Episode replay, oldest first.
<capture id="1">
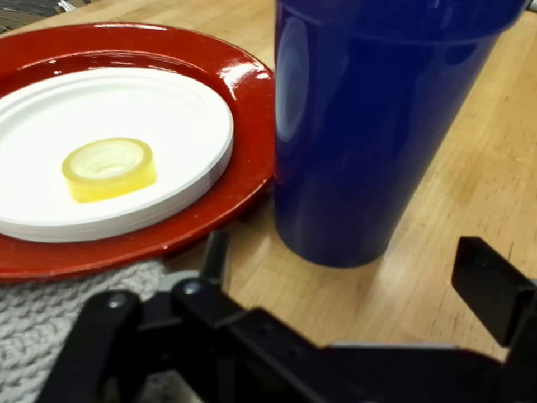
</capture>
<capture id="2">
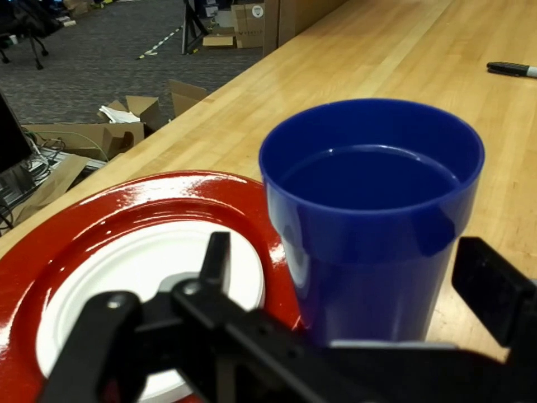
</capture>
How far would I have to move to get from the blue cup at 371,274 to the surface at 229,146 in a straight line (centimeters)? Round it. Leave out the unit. 36
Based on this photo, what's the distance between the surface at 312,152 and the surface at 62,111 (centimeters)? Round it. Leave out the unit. 345
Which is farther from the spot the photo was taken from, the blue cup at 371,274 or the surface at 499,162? surface at 499,162
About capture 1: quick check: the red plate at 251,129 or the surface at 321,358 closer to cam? surface at 321,358
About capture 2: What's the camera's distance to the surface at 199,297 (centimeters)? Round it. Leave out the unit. 11
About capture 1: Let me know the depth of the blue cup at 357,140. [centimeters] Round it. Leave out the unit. 15
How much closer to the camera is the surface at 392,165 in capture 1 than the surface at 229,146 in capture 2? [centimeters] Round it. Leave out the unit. 33
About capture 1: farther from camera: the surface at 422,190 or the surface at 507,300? surface at 422,190
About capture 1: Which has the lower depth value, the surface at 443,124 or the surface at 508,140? surface at 443,124
